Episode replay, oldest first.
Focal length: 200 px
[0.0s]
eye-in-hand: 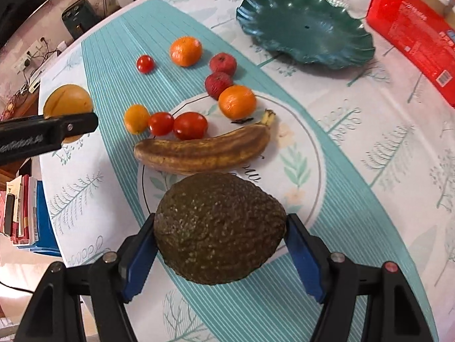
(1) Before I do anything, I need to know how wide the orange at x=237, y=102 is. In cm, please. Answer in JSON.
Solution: {"estimate_cm": 4.0}
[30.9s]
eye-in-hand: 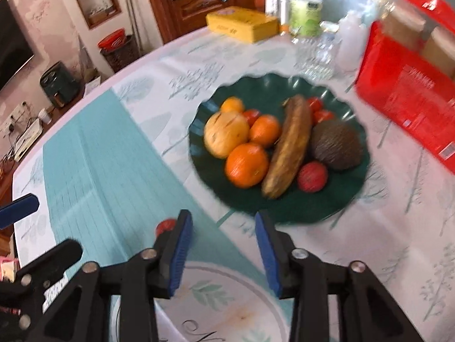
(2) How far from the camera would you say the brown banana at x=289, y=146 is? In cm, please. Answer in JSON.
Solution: {"estimate_cm": 20.4}
